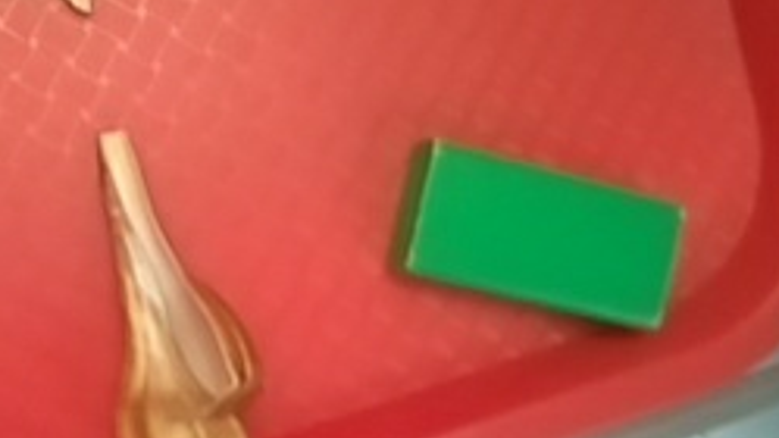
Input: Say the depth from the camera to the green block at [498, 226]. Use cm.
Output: Maybe 22.3 cm.
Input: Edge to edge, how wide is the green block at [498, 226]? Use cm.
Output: 2.9 cm or so.
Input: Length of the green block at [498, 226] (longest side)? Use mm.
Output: Best guess, 63 mm.
